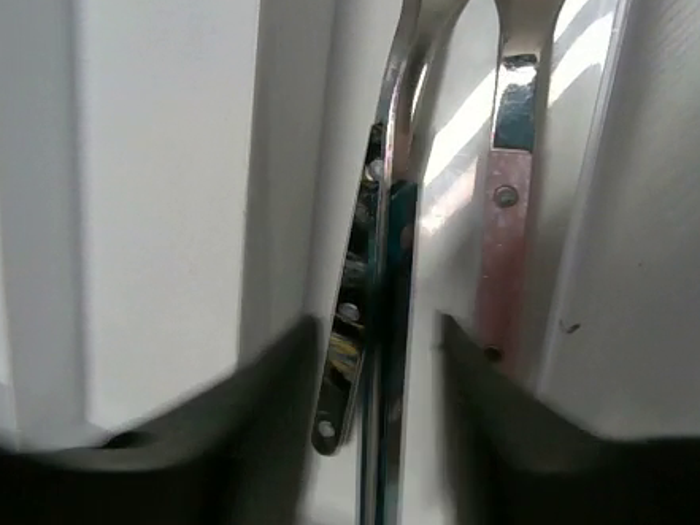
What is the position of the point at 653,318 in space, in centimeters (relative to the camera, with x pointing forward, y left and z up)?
(16.4, -8.3, -1.5)

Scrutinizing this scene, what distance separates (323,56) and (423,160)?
4.3 centimetres

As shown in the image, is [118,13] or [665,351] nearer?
[665,351]

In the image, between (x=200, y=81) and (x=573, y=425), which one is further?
(x=200, y=81)

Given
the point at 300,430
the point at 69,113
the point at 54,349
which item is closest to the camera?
the point at 300,430

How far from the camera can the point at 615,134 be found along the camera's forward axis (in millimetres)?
156

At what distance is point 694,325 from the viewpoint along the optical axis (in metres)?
0.16

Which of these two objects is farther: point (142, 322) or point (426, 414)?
point (142, 322)

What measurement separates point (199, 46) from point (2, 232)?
0.392 ft

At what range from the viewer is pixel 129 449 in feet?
0.24

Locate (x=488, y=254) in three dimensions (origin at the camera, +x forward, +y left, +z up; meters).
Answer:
(0.171, -0.039, 0.002)

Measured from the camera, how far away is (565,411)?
182 mm

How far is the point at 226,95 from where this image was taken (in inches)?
8.00

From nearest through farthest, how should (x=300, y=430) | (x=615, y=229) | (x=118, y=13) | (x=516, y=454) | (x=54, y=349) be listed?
1. (x=516, y=454)
2. (x=300, y=430)
3. (x=615, y=229)
4. (x=118, y=13)
5. (x=54, y=349)

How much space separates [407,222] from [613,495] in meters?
0.15

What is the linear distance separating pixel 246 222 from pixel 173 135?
1.54 inches

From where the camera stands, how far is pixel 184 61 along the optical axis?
206mm

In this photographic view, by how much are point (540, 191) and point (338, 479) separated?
12.8 centimetres

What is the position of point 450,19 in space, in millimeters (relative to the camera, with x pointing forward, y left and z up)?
(165, -27, 65)

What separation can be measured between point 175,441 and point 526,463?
4.2 centimetres

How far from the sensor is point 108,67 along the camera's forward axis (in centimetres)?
22.1

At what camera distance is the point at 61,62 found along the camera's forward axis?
0.23 metres

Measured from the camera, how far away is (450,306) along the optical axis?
18.8cm
